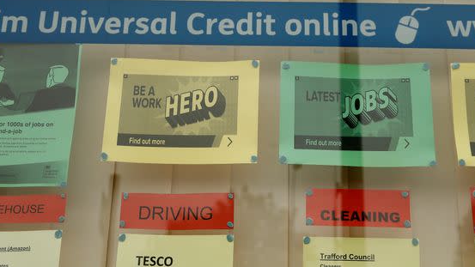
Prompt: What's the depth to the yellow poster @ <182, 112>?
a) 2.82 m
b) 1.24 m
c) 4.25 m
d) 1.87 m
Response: d) 1.87 m

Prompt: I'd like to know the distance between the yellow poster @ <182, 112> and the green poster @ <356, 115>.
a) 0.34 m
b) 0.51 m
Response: a) 0.34 m

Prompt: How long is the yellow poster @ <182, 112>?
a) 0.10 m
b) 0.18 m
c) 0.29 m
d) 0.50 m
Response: c) 0.29 m

